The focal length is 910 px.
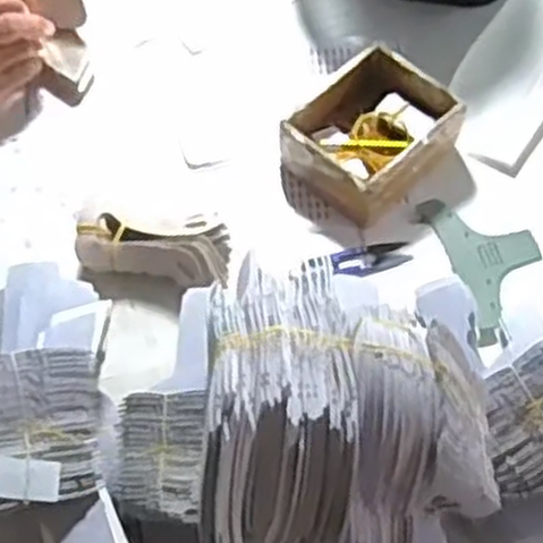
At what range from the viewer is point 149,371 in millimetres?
715

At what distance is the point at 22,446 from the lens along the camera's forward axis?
1.683ft

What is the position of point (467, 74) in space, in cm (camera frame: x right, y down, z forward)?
(18.4, -18.3, 86.3)

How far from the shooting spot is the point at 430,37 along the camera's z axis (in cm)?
89.0

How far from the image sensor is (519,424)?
0.54m

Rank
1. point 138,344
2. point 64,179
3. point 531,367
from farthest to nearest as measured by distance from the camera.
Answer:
1. point 64,179
2. point 138,344
3. point 531,367

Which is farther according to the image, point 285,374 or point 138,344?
point 138,344

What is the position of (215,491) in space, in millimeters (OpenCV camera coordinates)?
(-27, 106, 431)

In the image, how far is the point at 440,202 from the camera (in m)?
0.79

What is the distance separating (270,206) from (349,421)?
1.288 ft

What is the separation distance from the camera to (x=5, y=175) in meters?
0.81

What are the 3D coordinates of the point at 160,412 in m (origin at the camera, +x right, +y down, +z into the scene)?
(-0.067, 0.086, 0.551)

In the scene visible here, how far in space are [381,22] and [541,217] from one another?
26.2 centimetres

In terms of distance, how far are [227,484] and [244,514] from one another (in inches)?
0.85

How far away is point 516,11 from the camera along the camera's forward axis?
892 millimetres

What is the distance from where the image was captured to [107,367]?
717 millimetres

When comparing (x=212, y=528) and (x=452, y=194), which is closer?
(x=212, y=528)

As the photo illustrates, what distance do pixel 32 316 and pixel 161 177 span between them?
21.6cm

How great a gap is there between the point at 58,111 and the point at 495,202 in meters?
0.40

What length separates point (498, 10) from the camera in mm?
894

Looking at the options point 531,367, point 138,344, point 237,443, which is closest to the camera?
point 237,443

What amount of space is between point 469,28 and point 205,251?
1.186ft

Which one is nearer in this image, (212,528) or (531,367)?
(212,528)
